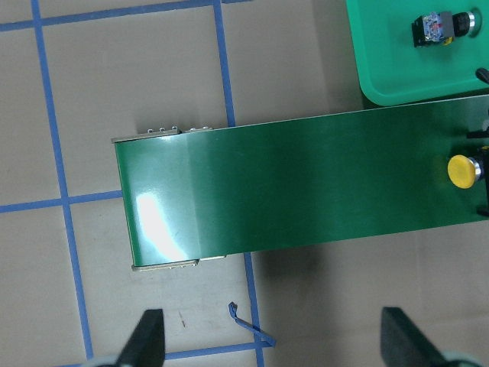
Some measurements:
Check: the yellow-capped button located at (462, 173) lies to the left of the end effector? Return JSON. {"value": false}
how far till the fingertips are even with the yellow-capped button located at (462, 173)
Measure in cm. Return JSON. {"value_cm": 23.7}
